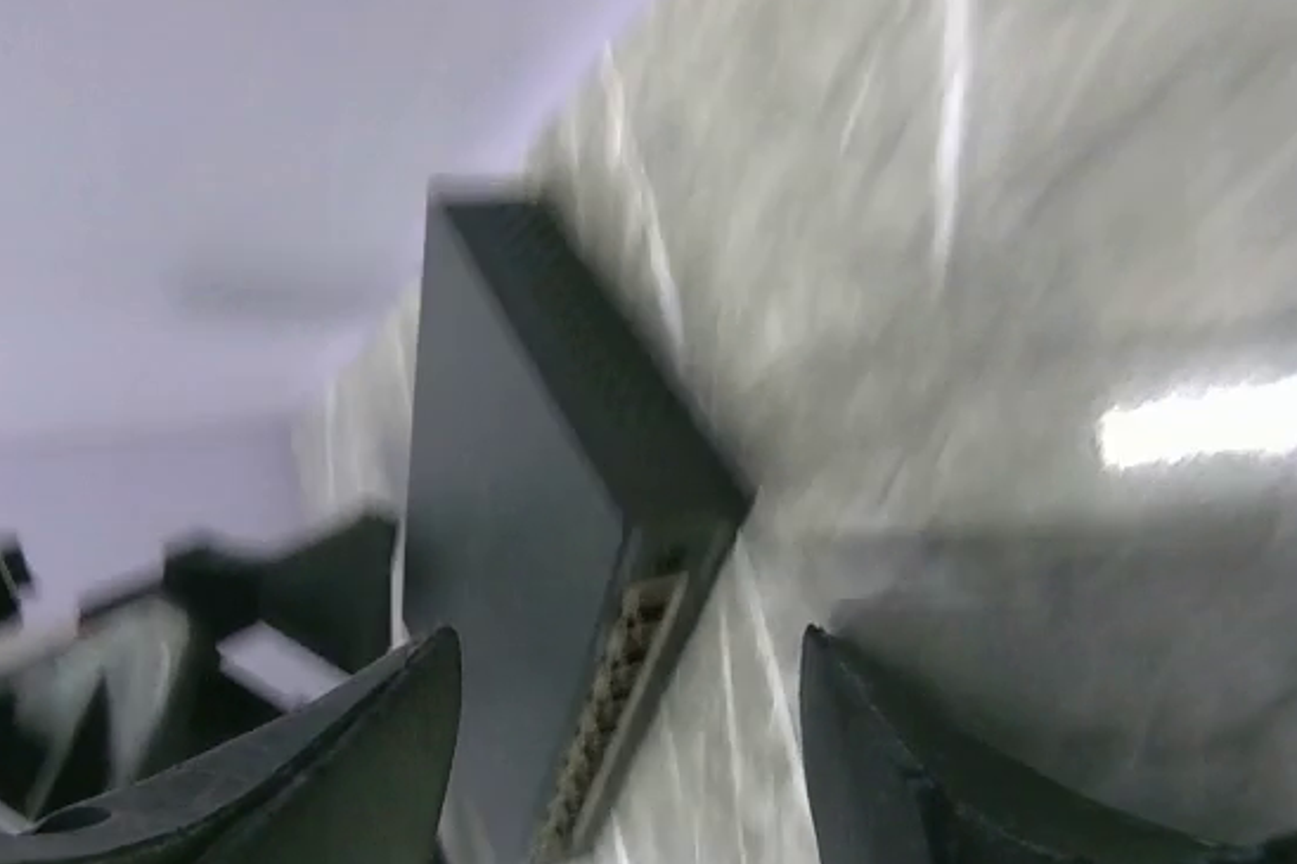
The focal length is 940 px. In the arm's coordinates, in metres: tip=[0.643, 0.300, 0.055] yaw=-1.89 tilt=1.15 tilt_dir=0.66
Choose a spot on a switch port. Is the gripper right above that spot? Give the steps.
Switch port: at (623, 673)
Going straight down, the gripper lands at: (771, 618)
Gap right in the picture ≈ -0.028 m
Gap up in the picture ≈ -0.020 m
Picture right, in the arm's axes = (cos(yaw), sin(yaw)) = (cos(-1.89), sin(-1.89)) = (-0.314, -0.949)
Picture up, in the arm's axes = (-sin(yaw), cos(yaw)) = (0.949, -0.314)
Move = gap right × picture right + gap up × picture up = -0.028 × (-0.314, -0.949) + (-0.020) × (0.949, -0.314) = (-0.010, 0.033) m
Goal = tip + move = (0.643, 0.300) + (-0.010, 0.033) = (0.633, 0.333) m
Distance to move = √((-0.010)² + 0.033²) = 0.034 m
Lined up (within 0.02 m)? 0.034 ≥ 0.02, so no
